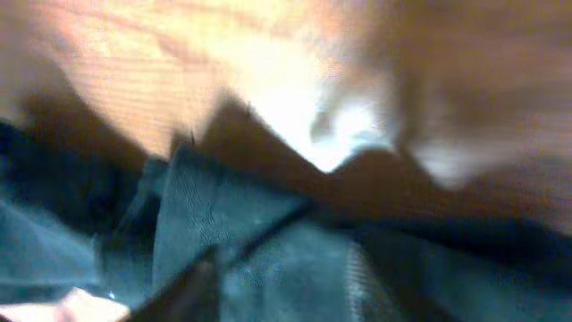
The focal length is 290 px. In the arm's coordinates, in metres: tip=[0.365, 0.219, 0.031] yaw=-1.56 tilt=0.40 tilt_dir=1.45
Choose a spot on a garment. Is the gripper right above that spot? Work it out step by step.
Garment: pixel (374, 280)
Where the gripper would land: (314, 213)
Error right in the picture ≈ 0.029 m
Error up in the picture ≈ 0.012 m (as if seen from straight overhead; perspective puts the point's pixel below the landing spot)
Picture right, in the arm's axes = (cos(yaw), sin(yaw)) = (cos(-1.56), sin(-1.56)) = (0.011, -1.000)
Picture up, in the arm's axes = (-sin(yaw), cos(yaw)) = (1.000, 0.011)
Move = error right · picture right + error up · picture up = 0.029 · (0.011, -1.000) + 0.012 · (1.000, 0.011) = (0.012, -0.029) m
Goal = tip + move = (0.365, 0.219) + (0.012, -0.029) = (0.377, 0.190) m
Distance to move = √(0.012² + (-0.029)²) = 0.031 m
Lined up (within 0.02 m)? 0.031 ≥ 0.02, so no
